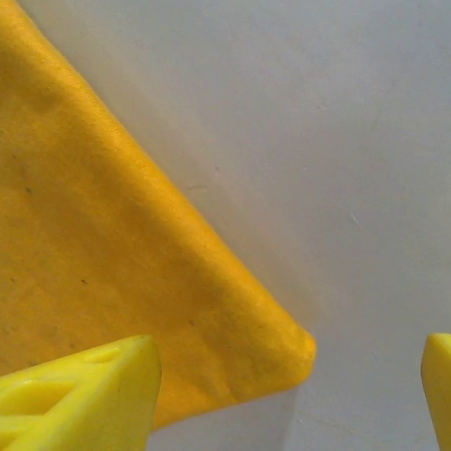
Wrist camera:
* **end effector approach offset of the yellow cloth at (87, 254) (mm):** 52
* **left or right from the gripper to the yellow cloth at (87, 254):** left
